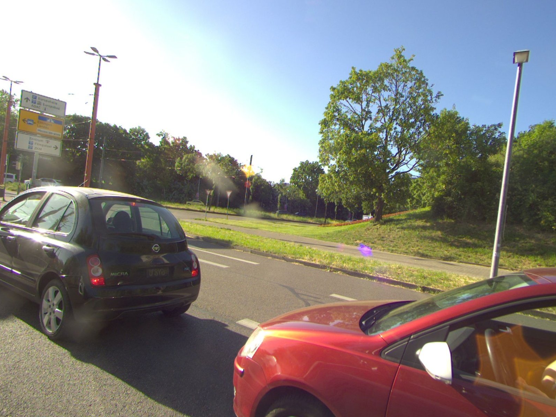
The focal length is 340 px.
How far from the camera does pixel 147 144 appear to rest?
75652 mm

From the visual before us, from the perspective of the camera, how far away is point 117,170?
6747 centimetres

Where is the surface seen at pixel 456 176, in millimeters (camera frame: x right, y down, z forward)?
(11710, -2026, 22074)

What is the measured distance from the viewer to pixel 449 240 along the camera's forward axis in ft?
59.3

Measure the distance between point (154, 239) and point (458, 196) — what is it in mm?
20728

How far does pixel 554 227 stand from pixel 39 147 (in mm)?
28451

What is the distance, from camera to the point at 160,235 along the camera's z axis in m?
4.10

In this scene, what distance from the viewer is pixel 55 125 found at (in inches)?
839

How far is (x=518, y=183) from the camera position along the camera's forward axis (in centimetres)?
1857

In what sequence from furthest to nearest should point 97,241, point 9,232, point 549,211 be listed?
point 549,211 → point 9,232 → point 97,241

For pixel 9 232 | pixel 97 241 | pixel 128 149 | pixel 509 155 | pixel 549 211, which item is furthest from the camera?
pixel 128 149

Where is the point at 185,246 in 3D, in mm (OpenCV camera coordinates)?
(-1143, 451, 4272)

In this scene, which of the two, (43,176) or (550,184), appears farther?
(43,176)

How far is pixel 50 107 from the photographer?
21.1 m

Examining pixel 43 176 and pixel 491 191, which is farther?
pixel 43 176

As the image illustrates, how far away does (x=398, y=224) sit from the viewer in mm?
22565

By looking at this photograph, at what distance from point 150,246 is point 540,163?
23787 millimetres

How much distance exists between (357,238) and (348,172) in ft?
13.3

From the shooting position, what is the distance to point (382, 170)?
941 inches

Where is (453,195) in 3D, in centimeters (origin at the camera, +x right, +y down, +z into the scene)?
(1082, -79, 2070)

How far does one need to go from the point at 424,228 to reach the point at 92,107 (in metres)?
28.1

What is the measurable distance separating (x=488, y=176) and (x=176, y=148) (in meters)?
70.8

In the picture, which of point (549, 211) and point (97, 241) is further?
point (549, 211)
